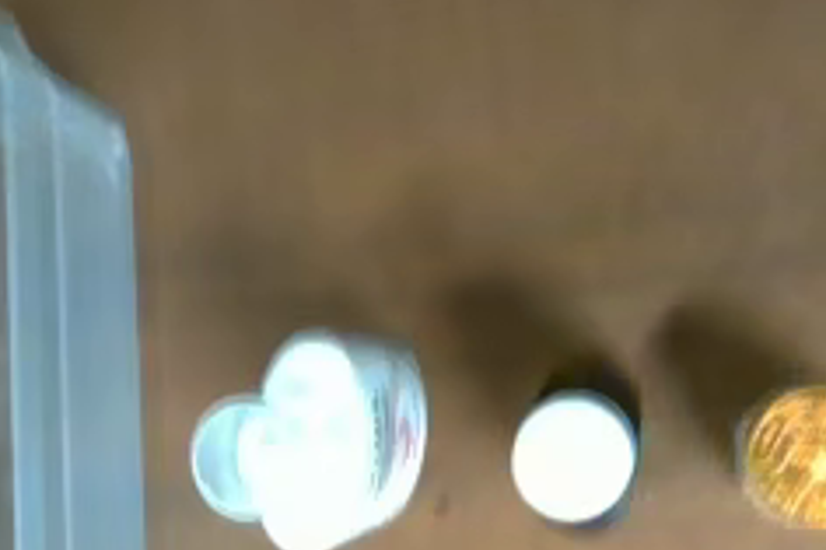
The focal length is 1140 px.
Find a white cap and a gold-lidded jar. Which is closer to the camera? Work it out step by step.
White cap: at (579, 436), depth ≈ 28.8 cm
Gold-lidded jar: at (813, 439), depth ≈ 32.9 cm
Comparison: 28.8 < 32.9
Answer: white cap
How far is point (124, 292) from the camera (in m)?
0.435
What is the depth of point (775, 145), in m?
0.387
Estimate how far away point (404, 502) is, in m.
0.398
